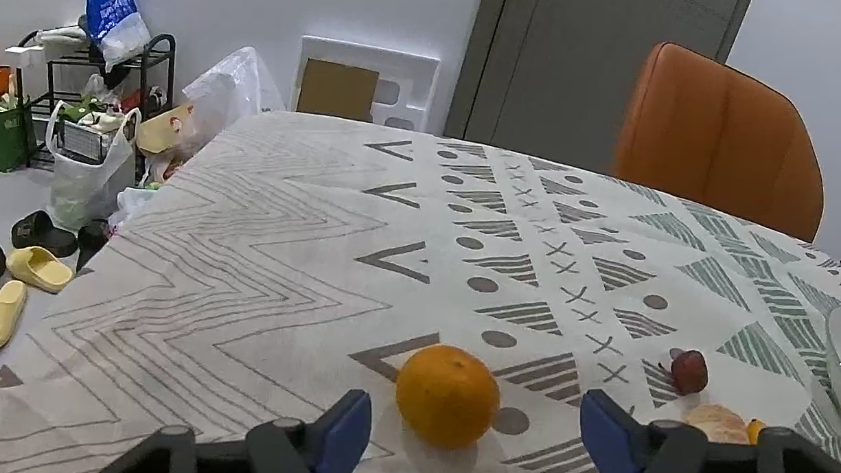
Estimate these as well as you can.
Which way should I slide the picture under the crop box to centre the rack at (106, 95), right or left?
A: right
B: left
A
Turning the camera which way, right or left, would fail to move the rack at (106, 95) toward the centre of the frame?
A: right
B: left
A
